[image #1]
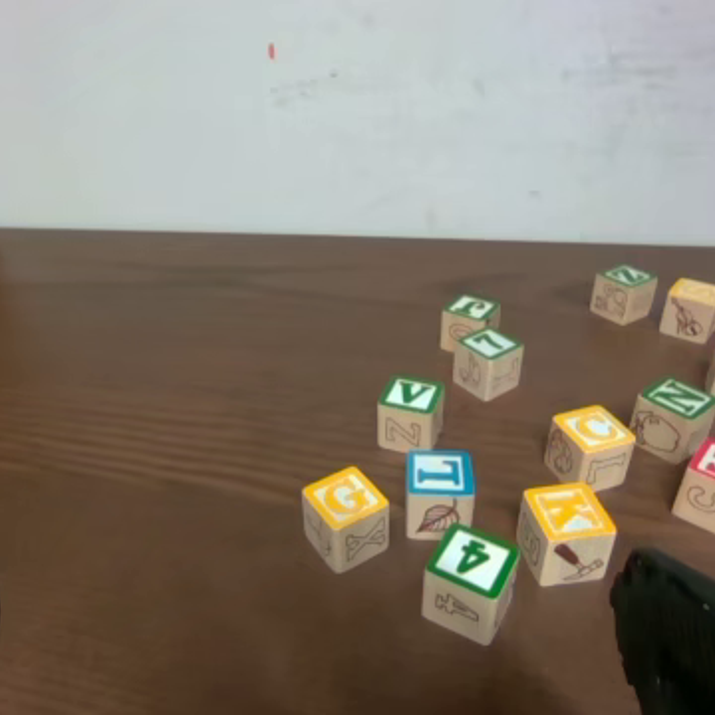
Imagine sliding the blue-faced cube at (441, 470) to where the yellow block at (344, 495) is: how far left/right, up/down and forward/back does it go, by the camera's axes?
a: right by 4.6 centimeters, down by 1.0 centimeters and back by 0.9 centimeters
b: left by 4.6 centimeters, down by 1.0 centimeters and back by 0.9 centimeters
b
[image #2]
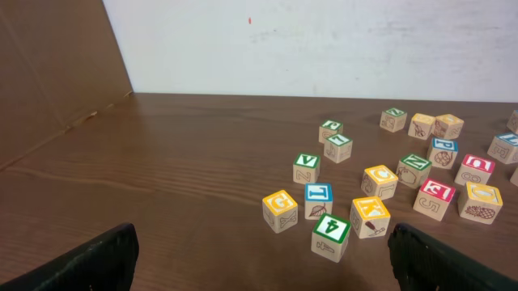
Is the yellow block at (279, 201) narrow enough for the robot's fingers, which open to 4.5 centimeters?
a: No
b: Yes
b
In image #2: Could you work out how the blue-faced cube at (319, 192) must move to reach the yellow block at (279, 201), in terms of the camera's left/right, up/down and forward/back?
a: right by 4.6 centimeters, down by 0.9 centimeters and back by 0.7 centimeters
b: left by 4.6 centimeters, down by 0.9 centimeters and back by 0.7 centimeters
b
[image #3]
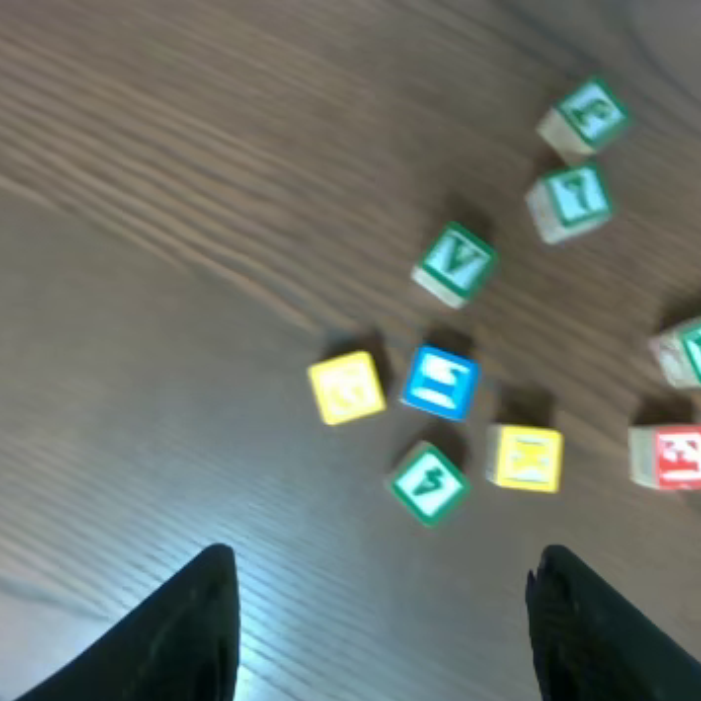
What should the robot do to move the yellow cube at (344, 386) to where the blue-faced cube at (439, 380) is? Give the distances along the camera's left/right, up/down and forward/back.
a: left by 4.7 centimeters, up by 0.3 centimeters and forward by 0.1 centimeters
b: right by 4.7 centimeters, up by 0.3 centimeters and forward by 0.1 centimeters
b
